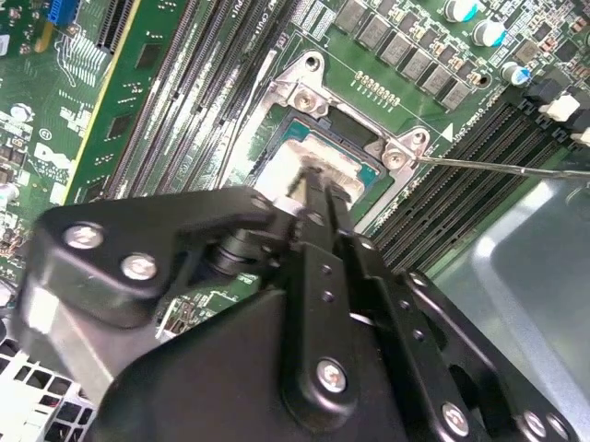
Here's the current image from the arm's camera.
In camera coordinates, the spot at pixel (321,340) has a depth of 69 millimetres.
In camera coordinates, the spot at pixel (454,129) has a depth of 156 millimetres.
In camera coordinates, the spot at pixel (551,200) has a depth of 166 millimetres.
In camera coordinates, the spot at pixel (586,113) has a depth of 136 millimetres.
